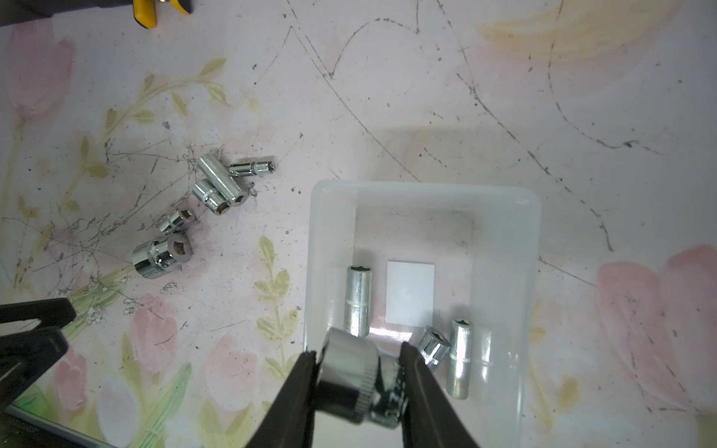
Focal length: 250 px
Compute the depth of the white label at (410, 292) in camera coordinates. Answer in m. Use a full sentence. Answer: From the viewpoint of this photo, the white label at (410, 292) is 0.194 meters away.
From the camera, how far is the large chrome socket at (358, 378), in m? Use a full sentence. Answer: The camera sees the large chrome socket at (358, 378) at a depth of 0.079 meters.
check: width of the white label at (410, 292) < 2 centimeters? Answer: No.
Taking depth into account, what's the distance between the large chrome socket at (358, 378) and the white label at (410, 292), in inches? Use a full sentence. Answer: A string stretched from the large chrome socket at (358, 378) to the white label at (410, 292) would measure 4.8 inches.
